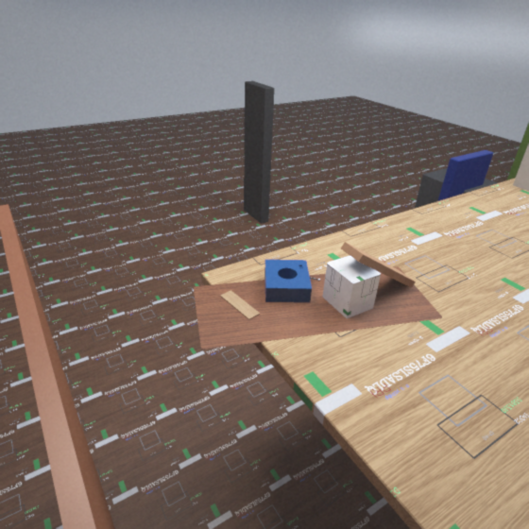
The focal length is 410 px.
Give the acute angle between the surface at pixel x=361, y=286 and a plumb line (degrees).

Approximately 1 degree.

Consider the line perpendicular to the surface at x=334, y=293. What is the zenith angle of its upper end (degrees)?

Approximately 90 degrees.

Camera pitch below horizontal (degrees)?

Approximately 33 degrees.

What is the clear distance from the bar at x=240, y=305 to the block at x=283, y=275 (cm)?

Approximately 3.8 cm.

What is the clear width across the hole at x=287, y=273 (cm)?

Approximately 4.7 cm.

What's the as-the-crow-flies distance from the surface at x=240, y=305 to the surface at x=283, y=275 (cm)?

Approximately 14.4 cm.

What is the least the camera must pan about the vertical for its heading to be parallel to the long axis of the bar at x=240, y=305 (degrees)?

Approximately 42 degrees.

